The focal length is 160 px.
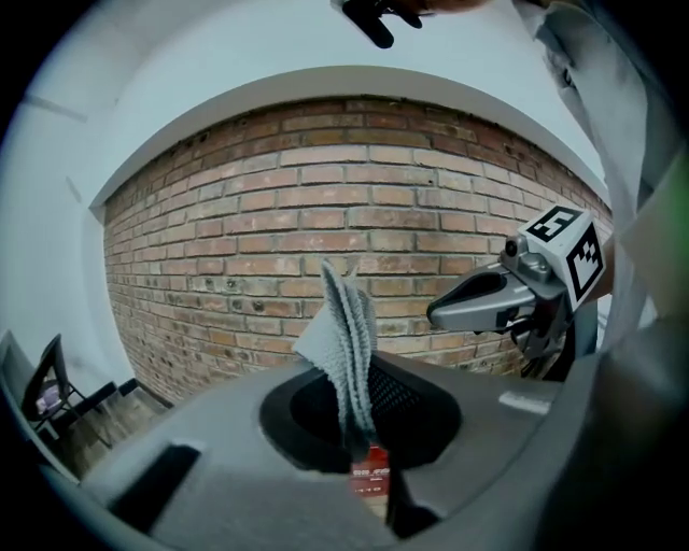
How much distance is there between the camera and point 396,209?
15.35 inches

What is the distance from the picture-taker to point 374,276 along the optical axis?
1.361 ft

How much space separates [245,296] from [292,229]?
0.239 m

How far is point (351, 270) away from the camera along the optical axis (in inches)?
16.19

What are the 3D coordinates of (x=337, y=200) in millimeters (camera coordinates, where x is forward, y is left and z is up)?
(389, 25, 184)

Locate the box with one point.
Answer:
(368, 481)

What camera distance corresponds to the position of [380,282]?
41.4 centimetres

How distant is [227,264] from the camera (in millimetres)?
418

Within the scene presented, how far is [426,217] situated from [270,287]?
1.506ft

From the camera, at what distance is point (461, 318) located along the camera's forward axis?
0.134 m

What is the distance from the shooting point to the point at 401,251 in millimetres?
403

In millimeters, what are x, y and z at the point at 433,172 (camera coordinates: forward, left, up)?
(370, -233, 275)

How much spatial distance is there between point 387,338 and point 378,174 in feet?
1.454

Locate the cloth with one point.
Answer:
(347, 343)

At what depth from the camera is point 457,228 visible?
1.273 feet

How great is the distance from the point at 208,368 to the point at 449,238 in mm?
957

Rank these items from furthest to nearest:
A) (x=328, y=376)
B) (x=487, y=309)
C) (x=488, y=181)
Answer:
1. (x=488, y=181)
2. (x=487, y=309)
3. (x=328, y=376)

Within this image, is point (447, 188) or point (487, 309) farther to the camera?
point (447, 188)

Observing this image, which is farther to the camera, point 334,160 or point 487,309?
point 334,160
